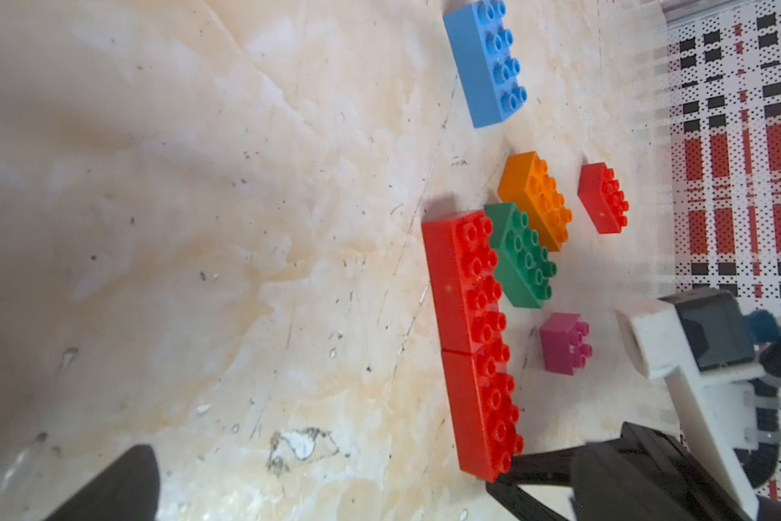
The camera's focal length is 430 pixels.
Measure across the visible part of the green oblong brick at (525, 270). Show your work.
Physical size ≈ 6.8 cm
Endpoints: (515, 204), (531, 309)
Apparent size = √((531 − 515)² + (309 − 204)²) = 106 px
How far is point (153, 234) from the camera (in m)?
0.127
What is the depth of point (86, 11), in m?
0.118
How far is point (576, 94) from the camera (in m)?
0.393
